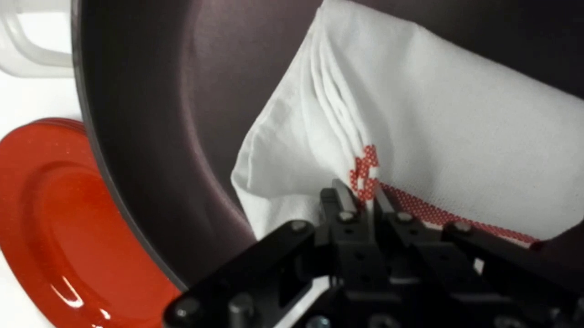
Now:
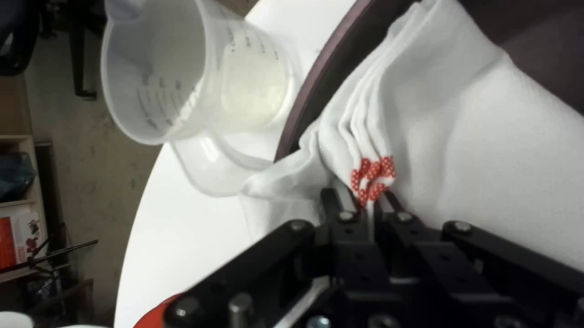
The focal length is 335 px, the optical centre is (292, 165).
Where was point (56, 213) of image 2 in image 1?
out of view
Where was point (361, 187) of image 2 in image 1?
moved
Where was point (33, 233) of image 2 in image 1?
out of view
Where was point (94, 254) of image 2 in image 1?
out of view
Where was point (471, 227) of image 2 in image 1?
on the gripper
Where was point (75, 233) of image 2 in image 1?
out of view
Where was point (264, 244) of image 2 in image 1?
on the gripper
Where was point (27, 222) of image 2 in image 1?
out of view
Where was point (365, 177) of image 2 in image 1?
moved
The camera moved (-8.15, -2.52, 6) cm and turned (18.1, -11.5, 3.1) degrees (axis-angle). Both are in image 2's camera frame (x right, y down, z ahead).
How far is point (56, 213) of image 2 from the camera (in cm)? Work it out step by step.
In image 1: out of view, so can't triangulate
Estimated depth ~ 210.3 cm
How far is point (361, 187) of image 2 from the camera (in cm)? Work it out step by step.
In image 1: it moved, so can't triangulate
Estimated depth ~ 14.6 cm
